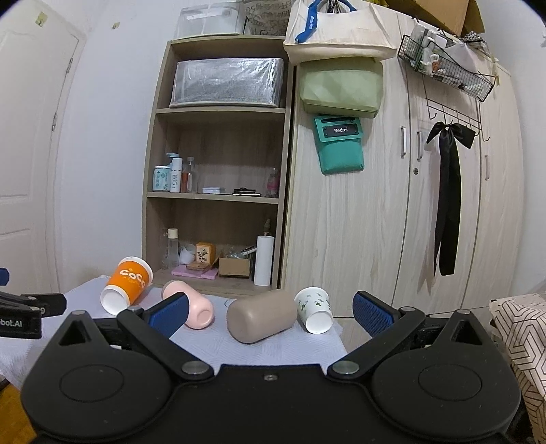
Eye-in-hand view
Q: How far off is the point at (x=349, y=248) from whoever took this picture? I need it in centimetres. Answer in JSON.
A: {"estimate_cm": 73.5}
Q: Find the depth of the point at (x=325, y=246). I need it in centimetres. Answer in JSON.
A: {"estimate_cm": 73.6}
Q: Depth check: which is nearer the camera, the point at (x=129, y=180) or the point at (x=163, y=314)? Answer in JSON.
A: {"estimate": "point at (x=163, y=314)"}
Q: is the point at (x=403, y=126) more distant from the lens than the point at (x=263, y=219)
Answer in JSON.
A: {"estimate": false}
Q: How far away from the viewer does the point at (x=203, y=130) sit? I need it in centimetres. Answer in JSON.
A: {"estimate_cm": 100.4}
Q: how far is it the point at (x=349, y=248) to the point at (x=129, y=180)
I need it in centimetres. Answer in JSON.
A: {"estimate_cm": 106.1}
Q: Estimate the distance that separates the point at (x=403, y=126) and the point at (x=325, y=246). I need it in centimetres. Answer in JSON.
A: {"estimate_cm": 46.4}
